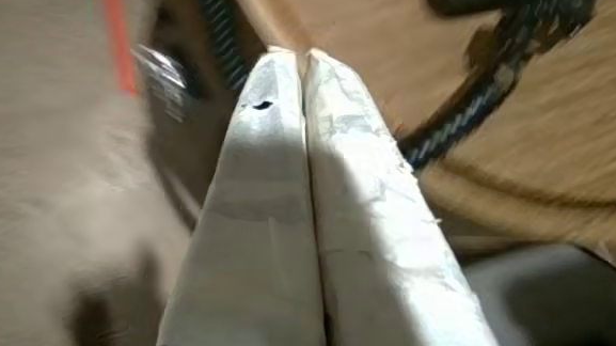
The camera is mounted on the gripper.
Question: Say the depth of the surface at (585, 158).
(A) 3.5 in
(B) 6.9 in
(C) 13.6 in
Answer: C

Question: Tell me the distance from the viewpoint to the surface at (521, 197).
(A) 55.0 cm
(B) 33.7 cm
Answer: B

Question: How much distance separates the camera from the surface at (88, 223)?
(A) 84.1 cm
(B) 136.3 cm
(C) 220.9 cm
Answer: A

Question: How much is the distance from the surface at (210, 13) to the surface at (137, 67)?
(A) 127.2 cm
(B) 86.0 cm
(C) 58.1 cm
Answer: C

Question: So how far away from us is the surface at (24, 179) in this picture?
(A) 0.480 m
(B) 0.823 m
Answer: B

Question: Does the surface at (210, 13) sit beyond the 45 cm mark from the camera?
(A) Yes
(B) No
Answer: B

